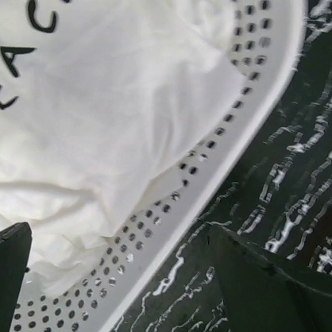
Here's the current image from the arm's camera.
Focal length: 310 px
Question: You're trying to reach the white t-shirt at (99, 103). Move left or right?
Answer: left

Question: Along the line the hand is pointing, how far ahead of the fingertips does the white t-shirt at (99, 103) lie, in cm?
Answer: 12.6 centimetres

